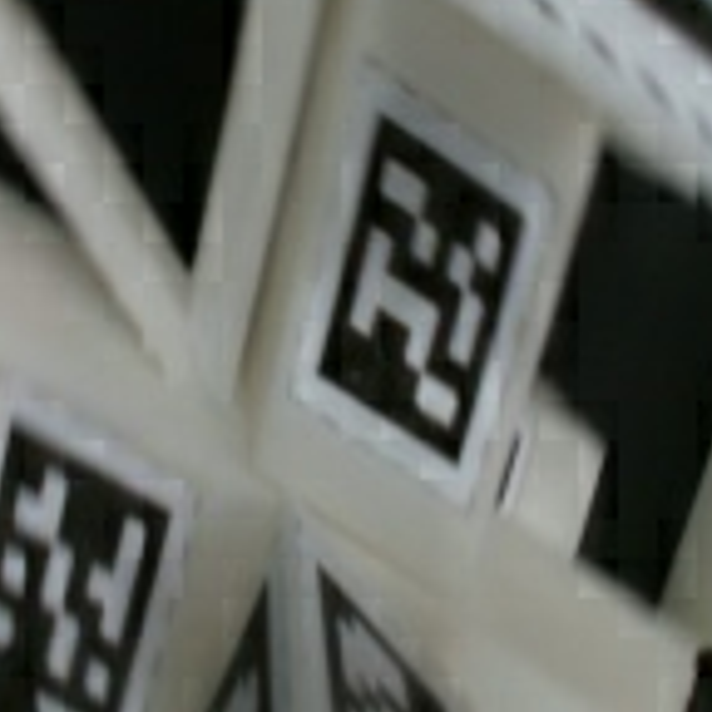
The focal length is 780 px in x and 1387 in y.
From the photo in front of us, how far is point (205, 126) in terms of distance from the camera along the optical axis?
0.178 meters

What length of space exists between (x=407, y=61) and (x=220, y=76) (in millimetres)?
86

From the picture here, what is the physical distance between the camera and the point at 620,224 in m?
0.201

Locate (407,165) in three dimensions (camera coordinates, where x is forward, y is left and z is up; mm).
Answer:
(104, -7, 14)

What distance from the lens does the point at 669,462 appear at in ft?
0.708

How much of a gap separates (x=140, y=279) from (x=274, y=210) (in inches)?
0.77

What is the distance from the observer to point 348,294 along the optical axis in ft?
0.346

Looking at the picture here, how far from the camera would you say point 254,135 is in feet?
0.350

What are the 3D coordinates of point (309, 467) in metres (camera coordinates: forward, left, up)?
(0.108, 0.007, -0.009)

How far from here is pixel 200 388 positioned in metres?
0.110

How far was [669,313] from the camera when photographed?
0.683 ft

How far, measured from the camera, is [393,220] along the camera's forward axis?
105 millimetres

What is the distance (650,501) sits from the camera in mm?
217

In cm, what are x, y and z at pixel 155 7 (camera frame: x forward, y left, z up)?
(17.3, 4.5, 4.4)

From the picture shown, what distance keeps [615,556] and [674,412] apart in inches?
1.05
